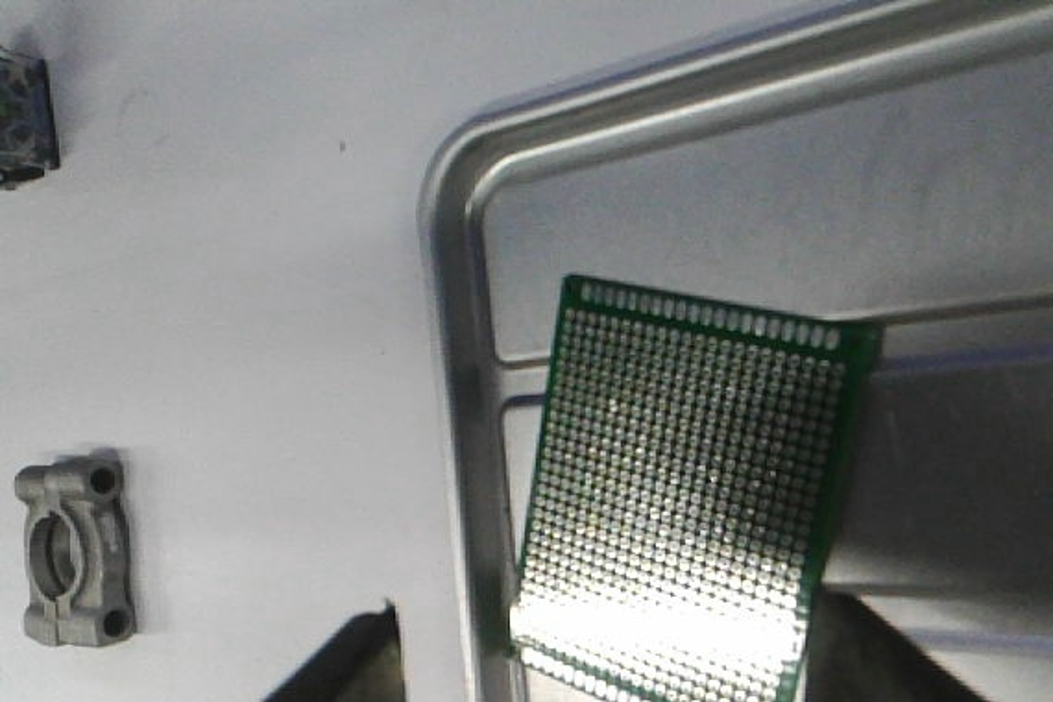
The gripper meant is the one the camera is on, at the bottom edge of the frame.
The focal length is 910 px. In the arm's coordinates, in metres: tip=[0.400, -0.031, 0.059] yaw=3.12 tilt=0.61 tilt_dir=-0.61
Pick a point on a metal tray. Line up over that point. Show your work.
Metal tray: at (954, 174)
Where the gripper would land: (752, 592)
Gap right in the image ~ 0.034 m
Gap up in the image ~ 0.068 m
Image right, in the arm's axes = (cos(yaw), sin(yaw)) = (cos(3.12), sin(3.12)) = (-1.000, 0.022)
Image up, in the arm's axes = (-sin(yaw), cos(yaw)) = (-0.022, -1.000)
Move = gap right * image right + gap up * image up = 0.034 * (-1.000, 0.022) + 0.068 * (-0.022, -1.000) = (-0.035, -0.067) m
Target = tip + move = (0.400, -0.031) + (-0.035, -0.067) = (0.365, -0.098) m
Length of the move = sqrt((-0.035)**2 + (-0.067)**2) = 0.076 m
Lined up to begin with (within 0.02 m)? 0.076 >= 0.02, so no
